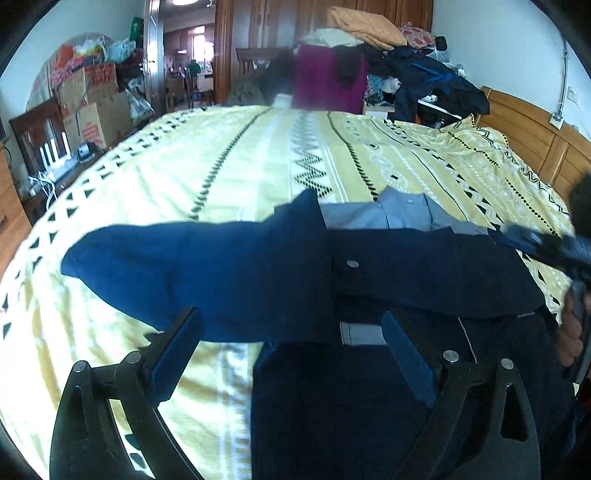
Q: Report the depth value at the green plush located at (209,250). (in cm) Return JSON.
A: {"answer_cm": null}
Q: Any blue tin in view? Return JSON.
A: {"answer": false}
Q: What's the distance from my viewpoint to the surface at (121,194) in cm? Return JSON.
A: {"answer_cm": 37.9}
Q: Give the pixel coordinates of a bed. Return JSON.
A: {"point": [229, 166]}
